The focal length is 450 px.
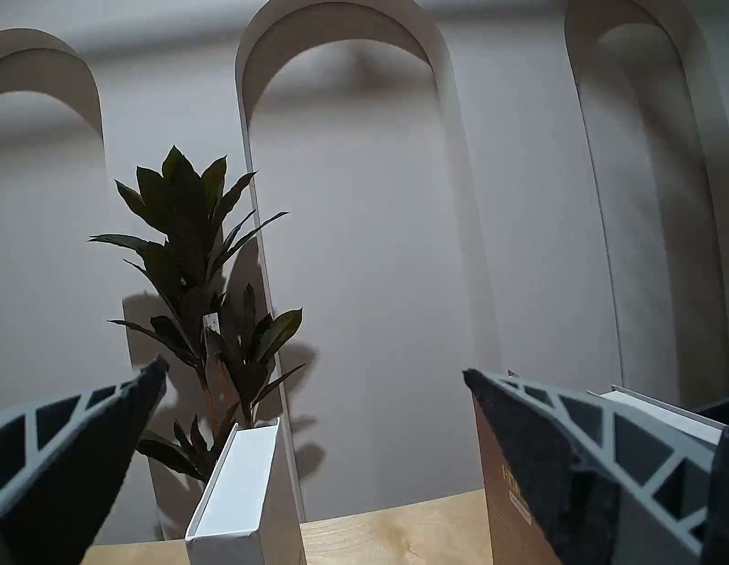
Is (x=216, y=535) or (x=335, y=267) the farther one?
(x=335, y=267)

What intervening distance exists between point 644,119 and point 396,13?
1217 millimetres

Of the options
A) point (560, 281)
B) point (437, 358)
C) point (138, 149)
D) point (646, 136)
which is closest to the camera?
point (138, 149)

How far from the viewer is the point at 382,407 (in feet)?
5.843

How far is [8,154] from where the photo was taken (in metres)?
1.508

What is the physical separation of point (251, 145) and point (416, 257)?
2.570 ft

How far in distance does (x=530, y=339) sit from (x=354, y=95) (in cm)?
115.4

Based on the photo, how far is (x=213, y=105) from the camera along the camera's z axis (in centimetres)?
145.9

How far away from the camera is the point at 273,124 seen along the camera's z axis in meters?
1.685

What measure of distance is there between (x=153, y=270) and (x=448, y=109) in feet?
4.020

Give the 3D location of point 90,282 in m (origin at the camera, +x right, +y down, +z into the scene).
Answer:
(-1.033, 0.009, 1.572)

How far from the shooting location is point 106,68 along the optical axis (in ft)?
4.580

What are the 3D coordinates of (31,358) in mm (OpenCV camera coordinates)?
(-1281, 308, 1546)

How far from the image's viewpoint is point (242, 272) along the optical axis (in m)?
1.490

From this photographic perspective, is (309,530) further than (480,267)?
No

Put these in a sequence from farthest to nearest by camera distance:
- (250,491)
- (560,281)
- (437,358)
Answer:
(437,358), (560,281), (250,491)

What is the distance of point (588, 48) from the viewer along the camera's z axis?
6.163 feet

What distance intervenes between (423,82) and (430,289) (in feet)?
2.759

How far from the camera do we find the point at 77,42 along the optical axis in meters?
1.375

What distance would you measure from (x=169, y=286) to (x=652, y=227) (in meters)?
1.993

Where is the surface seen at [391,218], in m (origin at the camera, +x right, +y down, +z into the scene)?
(0.108, -0.250, 1.760)

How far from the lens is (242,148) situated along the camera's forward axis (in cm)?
147.8

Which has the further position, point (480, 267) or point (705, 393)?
point (705, 393)
